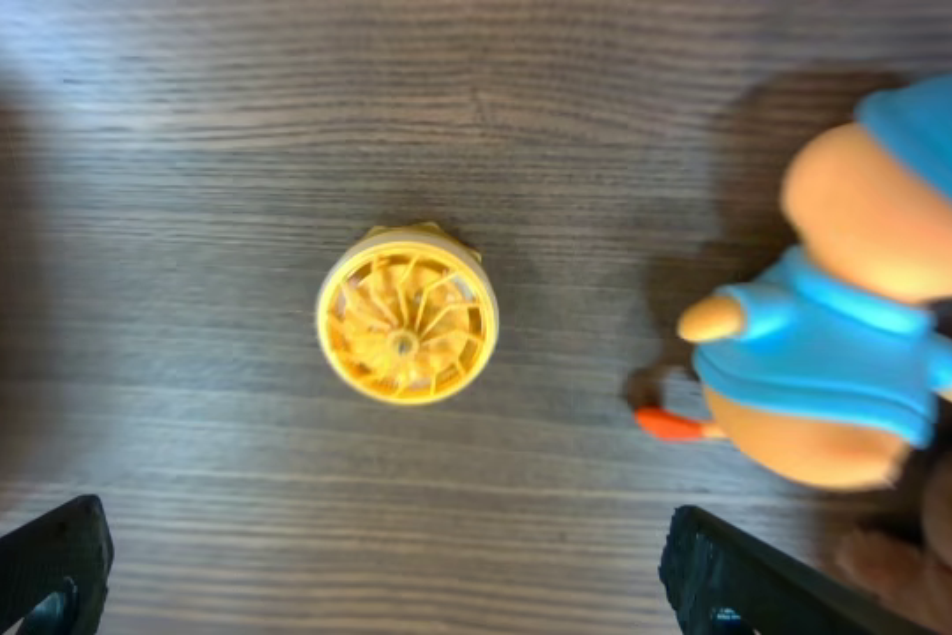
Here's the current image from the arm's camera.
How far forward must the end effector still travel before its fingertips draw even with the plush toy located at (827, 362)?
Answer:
about 5 centimeters
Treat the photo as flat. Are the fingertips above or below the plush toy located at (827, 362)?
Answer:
below
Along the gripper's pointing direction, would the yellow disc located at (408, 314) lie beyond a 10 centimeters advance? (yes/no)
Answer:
no
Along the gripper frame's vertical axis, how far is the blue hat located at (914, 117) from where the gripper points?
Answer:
6 centimeters up
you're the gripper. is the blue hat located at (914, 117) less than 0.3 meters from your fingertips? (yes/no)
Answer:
yes
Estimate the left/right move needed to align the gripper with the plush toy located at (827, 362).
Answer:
10 centimeters to the right
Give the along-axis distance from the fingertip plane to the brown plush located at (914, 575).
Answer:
about 6 centimeters
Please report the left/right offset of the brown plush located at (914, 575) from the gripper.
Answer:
17 centimeters to the right
